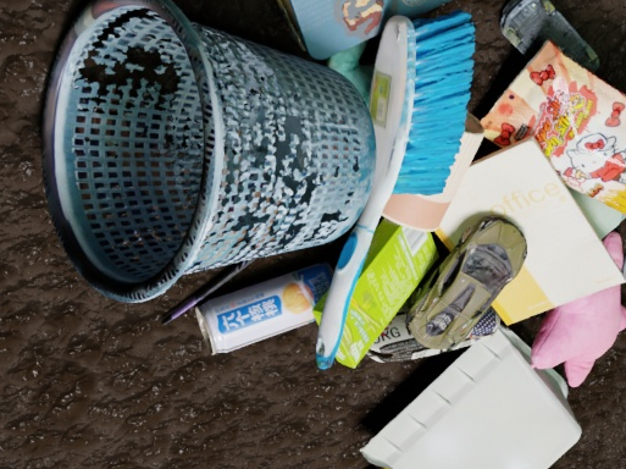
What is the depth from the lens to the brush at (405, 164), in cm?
95.4
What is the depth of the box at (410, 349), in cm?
121.0
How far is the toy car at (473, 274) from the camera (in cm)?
114.0
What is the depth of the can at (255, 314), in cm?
108.8
